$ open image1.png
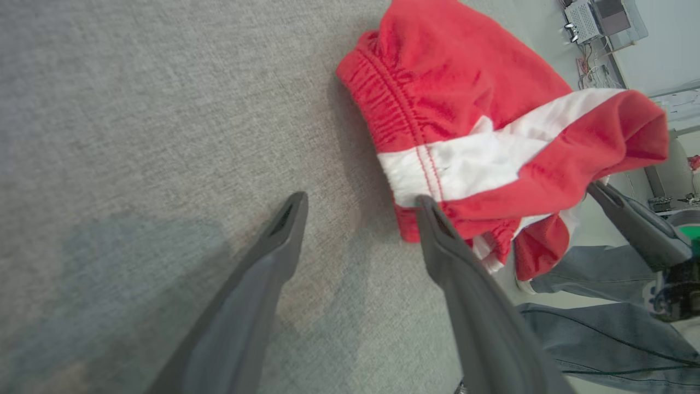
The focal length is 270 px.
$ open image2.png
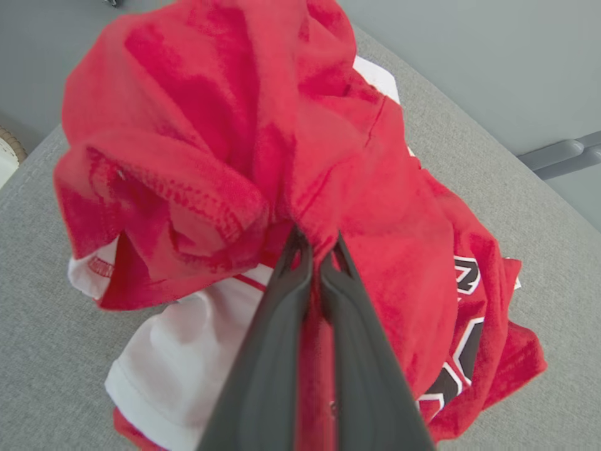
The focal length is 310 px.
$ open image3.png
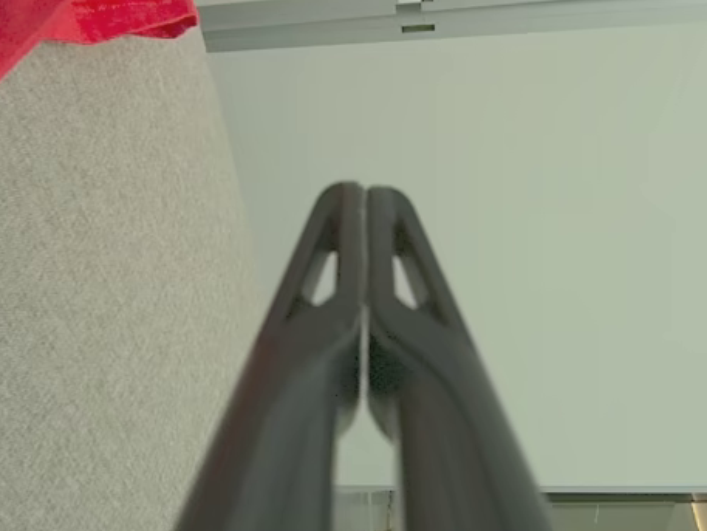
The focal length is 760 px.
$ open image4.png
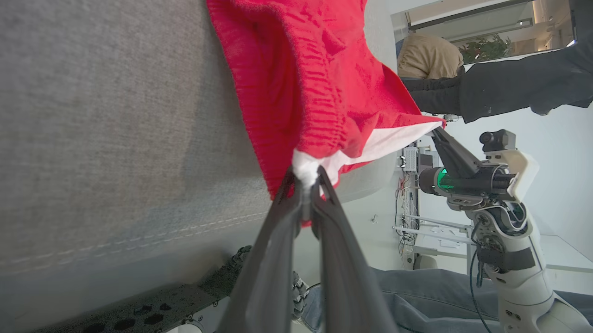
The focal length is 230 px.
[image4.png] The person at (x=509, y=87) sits 53.7 inches from the camera.
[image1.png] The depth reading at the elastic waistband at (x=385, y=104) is 3.8 inches.
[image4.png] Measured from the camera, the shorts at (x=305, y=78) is 3.6 inches away.
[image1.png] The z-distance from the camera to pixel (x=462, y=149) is 3.9 inches.
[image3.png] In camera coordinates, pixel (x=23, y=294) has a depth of 7.8 inches.
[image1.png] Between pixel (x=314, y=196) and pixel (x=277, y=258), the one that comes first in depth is pixel (x=277, y=258).
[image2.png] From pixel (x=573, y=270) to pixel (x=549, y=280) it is 1.3 inches.
